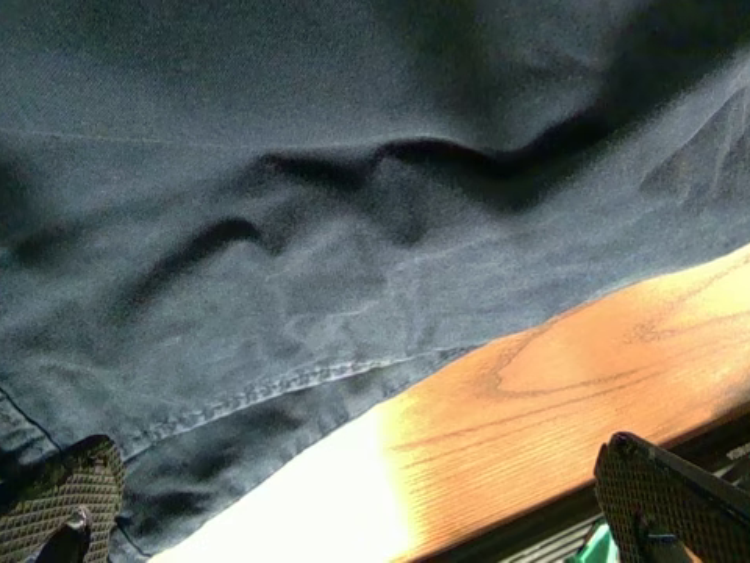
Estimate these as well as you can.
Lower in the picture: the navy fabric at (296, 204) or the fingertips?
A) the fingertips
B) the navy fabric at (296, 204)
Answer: A)
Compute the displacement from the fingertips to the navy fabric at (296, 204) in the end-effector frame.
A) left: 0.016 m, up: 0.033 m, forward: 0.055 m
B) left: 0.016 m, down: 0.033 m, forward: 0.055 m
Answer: A)
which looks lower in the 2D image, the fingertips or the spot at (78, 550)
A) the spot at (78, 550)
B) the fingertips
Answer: A)
